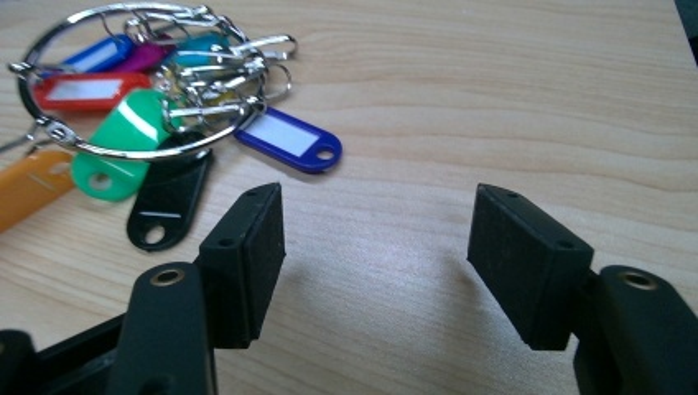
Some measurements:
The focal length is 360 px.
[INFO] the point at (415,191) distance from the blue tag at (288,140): 5.1 centimetres
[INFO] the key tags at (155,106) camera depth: 13.9 centimetres
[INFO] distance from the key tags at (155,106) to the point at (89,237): 5.4 centimetres
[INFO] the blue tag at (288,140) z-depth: 13.7 centimetres
